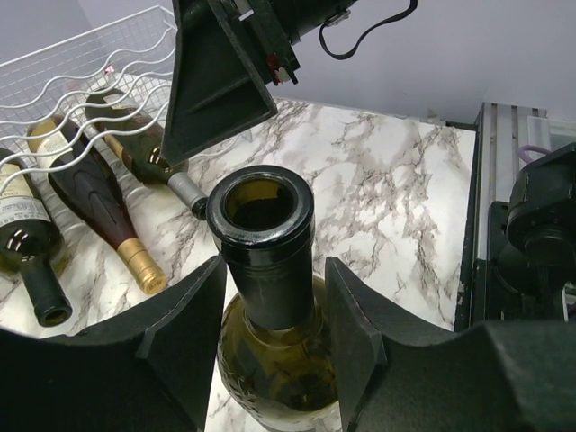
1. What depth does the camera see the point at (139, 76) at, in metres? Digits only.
0.663
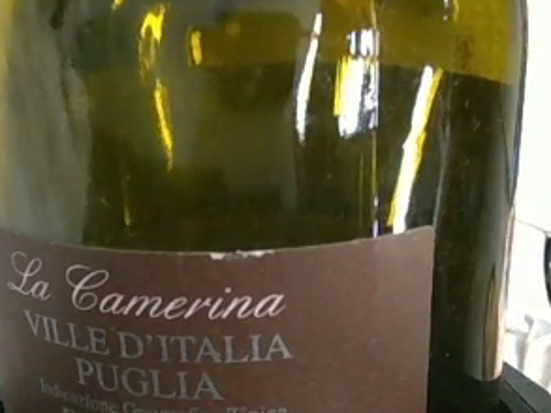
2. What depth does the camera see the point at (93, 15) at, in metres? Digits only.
0.071
